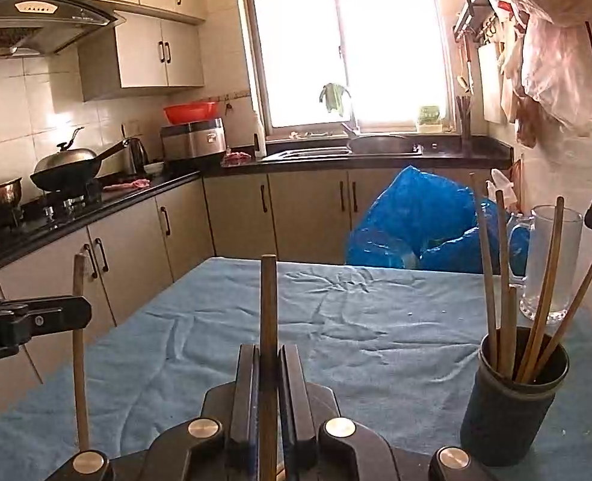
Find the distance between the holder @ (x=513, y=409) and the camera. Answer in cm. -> around 22.1 centimeters
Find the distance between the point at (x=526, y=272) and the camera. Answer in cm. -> around 46.0 centimeters
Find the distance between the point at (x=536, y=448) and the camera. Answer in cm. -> around 24.7 centimeters
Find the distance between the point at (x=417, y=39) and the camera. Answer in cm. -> around 176.2 centimeters
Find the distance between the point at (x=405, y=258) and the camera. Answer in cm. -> around 84.3 centimeters
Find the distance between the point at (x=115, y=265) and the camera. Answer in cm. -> around 124.4 centimeters
